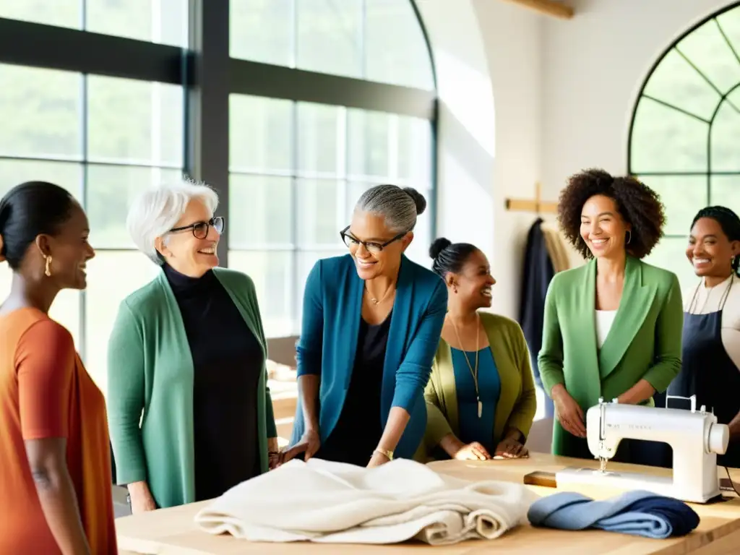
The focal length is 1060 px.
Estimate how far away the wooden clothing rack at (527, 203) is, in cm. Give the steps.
Endpoints: (504, 202), (557, 202)
Physical span ≈ 33.9 cm
Span in the image = 557 - 504 = 53 px
Depth = focal length · physical span / span in the image = 1060 · 33.9 / 53 = 678.0 cm
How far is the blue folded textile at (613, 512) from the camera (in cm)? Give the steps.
Endpoints: (530, 504), (699, 519)
Physical span ≈ 37.9 cm
Span in the image = √((699 - 530)² + (519 - 504)²) = 170 px
Depth = focal length · physical span / span in the image = 1060 · 37.9 / 170 = 236.3 cm
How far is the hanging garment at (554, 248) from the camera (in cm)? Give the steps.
Endpoints: (544, 223), (560, 271)
Physical span ≈ 31.7 cm
Span in the image = √((560 - 544)² + (271 - 223)²) = 51 px
Depth = focal length · physical span / span in the image = 1060 · 31.7 / 51 = 658.9 cm
